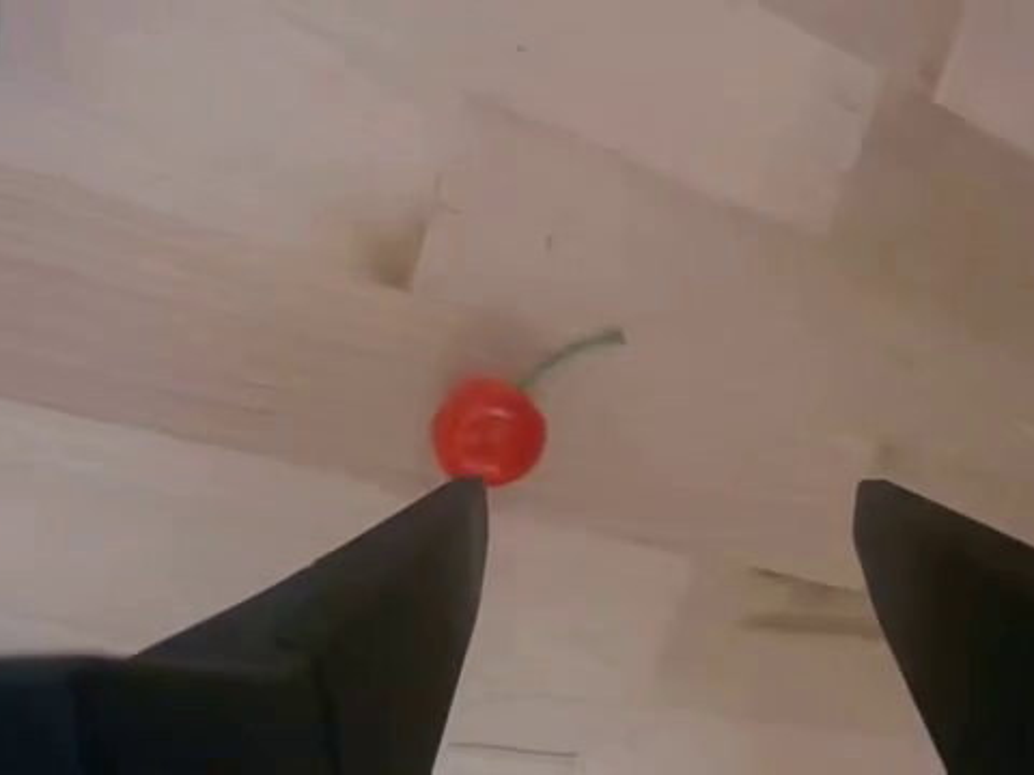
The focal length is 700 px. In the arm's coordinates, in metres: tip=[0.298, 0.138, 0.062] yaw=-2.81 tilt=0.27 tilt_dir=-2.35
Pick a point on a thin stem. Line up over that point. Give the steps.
Thin stem: pixel (608, 336)
Where the gripper would land: (591, 390)
Error right in the picture ≈ 0.004 m
Error up in the picture ≈ 0.015 m
Picture right, in the arm's axes = (cos(yaw), sin(yaw)) = (cos(-2.81), sin(-2.81)) = (-0.946, -0.326)
Picture up, in the arm's axes = (-sin(yaw), cos(yaw)) = (0.326, -0.946)
Move = error right × picture right + error up × picture up = 0.004 × (-0.946, -0.326) + 0.015 × (0.326, -0.946) = (0.001, -0.015) m
New position = tip + move = (0.298, 0.138) + (0.001, -0.015) = (0.299, 0.123) m
Length of the move = √(0.001² + (-0.015)²) = 0.015 m
Lined up to begin with (within 0.02 m)? 0.015 < 0.02, so yes
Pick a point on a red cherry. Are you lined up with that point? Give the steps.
Red cherry: pixel (487, 420)
Where the gripper would land: (591, 390)
Error right in the picture ≈ -0.028 m
Error up in the picture ≈ -0.002 m
Picture right, in the arm's axes = (cos(yaw), sin(yaw)) = (cos(-2.81), sin(-2.81)) = (-0.946, -0.326)
Picture up, in the arm's axes = (-sin(yaw), cos(yaw)) = (0.326, -0.946)
Move = error right × picture right + error up × picture up = -0.028 × (-0.946, -0.326) + (-0.002) × (0.326, -0.946) = (0.026, 0.011) m
New position = tip + move = (0.298, 0.138) + (0.026, 0.011) = (0.324, 0.149) m
Length of the move = √(0.026² + 0.011²) = 0.028 m
Lined up (within 0.02 m)? 0.028 ≥ 0.02, so no
